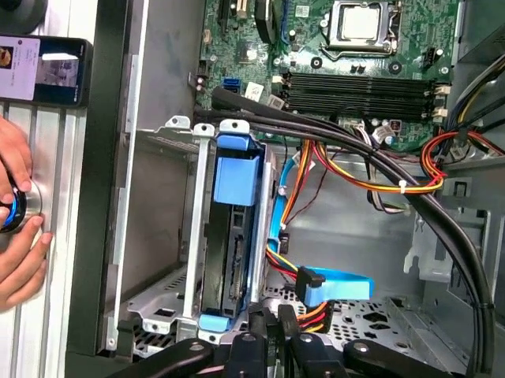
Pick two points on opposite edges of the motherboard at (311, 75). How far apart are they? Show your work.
Actual span ≈ 24.3 cm
Edge pixels: (198, 75), (450, 75)
Apparent span = 450 - 198 = 252 px
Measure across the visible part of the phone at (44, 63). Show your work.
Actual span ≈ 8.0 cm
Edge pixels: (43, 105), (46, 36)
Apparent span = √((46 - 43)² + (105 - 36)²) = 69 px
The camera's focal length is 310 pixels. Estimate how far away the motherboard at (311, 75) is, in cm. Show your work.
Distance from the camera = focal length × actual span / apparent span = 310 × 24.3 / 252 = 29.9 cm
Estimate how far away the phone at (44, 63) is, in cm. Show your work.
Distance from the camera = focal length × actual span / apparent span = 310 × 8.0 / 69 = 35.9 cm
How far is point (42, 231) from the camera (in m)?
0.377
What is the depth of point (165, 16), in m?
0.252
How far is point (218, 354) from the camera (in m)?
0.105
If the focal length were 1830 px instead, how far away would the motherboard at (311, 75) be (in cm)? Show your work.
Distance from the camera = focal length × actual span / apparent span = 1830 × 24.3 / 252 = 176.5 cm
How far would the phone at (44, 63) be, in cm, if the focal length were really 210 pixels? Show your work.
Distance from the camera = focal length × actual span / apparent span = 210 × 8.0 / 69 = 24.3 cm
